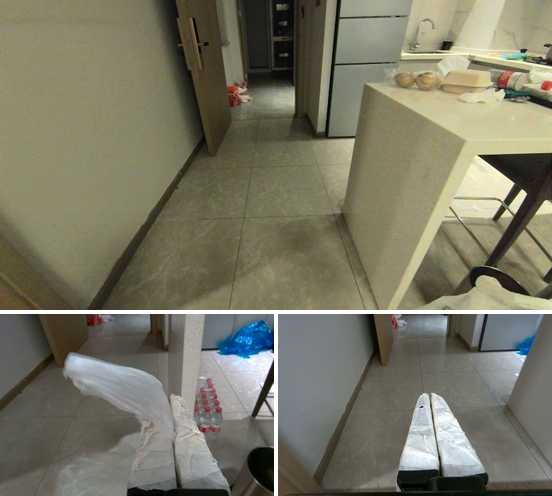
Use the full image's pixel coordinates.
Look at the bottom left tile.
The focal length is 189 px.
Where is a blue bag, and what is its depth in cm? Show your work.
Pixel: (245, 338)
Opposite edges: (218, 353), (273, 331)
Size in pixels = sqrt((273 - 218)^2 + (353 - 331)^2) = 59 px
Physical size: about 63.1 cm
Depth = focal length * physical size / size in pixels = 189 * 63.1 / 59 = 202.1 cm
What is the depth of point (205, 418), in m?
1.042
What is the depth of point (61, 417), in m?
1.350
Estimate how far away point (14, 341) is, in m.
1.590
